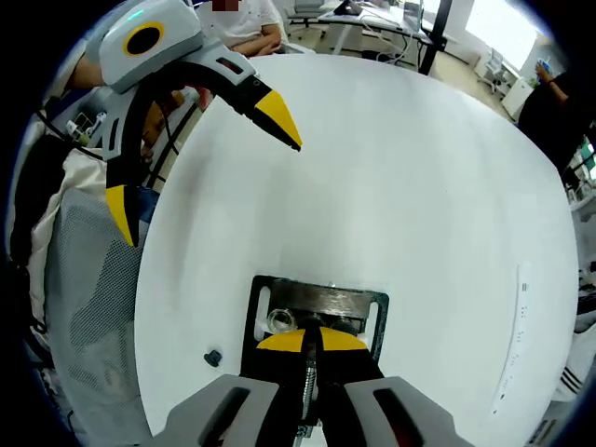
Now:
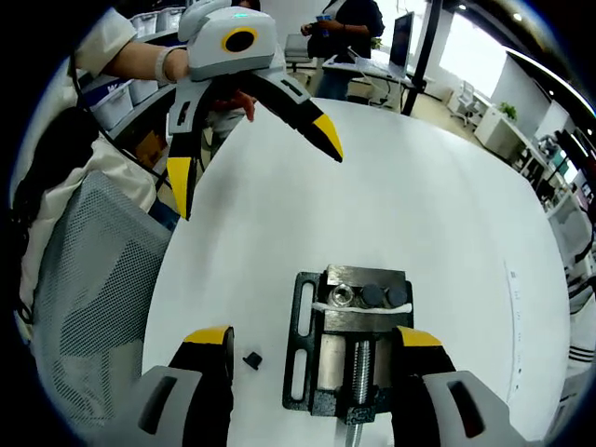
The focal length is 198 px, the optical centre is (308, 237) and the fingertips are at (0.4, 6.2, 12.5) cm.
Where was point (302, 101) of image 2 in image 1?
[241, 80]
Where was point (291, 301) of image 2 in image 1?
[247, 304]
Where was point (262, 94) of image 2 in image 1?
[199, 79]
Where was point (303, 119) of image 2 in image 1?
[247, 102]
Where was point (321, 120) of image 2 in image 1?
[267, 101]
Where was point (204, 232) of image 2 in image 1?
[177, 224]
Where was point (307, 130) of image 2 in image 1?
[254, 115]
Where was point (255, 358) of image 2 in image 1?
[215, 356]
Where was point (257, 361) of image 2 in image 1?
[217, 359]
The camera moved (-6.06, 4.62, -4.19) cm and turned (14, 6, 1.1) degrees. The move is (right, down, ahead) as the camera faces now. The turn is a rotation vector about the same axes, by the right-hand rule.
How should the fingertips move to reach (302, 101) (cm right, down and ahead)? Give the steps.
Match in image 1: (241, 80)
Lens distortion: too large to triangulate
Estimated depth ~ 15.4 cm
Right of the camera ~ -0.6 cm
Down from the camera ~ -12.8 cm
From the fingertips = (right, down, depth) - fingertips = (-0.6, -12.8, 15.4) - (0.4, 6.2, 12.5) = (-1.0, -19.0, 2.9) cm
Would the fingertips close on that exact spot? no
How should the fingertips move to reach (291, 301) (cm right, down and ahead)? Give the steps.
Match in image 1: (247, 304)
Lens distortion: small
Corrected for the turn = (247, 304) rotated by (-14, -6, -1.1) degrees = (216, 370)
Shift in x = 216 - 291 = -75 px
Pixels from centre = 216 - 308 = -92 px
Depth = (focal length * move right - pixels from centre * move ahead) / shift = (198 * (-6.06) - (-92) * (-4.19)) / (-75) = (-1199.88 - 385.48) / (-75) = -1585.36 / (-75) = 21.1 cm
Right of the camera ~ -1.9 cm
Down from the camera ~ 7.1 cm
From the fingertips = (right, down, depth) - fingertips = (-1.9, 7.1, 21.1) - (0.4, 6.2, 12.5) = (-2.3, 0.9, 8.6) cm
Would the fingertips close on that exact spot? no
